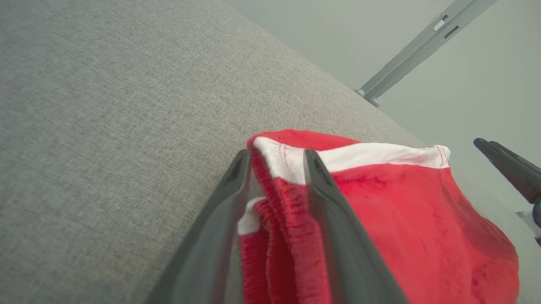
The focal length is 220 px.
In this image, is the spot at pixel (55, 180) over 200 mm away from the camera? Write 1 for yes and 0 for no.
0
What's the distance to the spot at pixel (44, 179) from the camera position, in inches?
Its depth is about 3.7 in.
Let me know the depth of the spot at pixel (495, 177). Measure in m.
The spot at pixel (495, 177) sits about 0.766 m away.
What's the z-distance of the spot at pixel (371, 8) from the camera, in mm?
Roughly 470 mm from the viewpoint.
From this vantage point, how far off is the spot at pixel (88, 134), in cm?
11.0 cm, roughly.
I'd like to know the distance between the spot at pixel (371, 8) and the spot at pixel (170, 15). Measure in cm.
Best guess: 47.4 cm.
